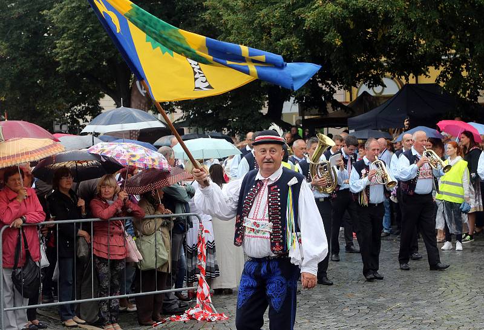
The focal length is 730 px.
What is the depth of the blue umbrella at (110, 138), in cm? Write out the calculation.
Edges: (98, 138), (119, 138)
Actual size ≈ 40.5 cm
Size in pixels = 119 - 98 = 21 px
Depth = focal length × actual size / size in pixels = 730 × 40.5 / 21 = 1407.9 cm
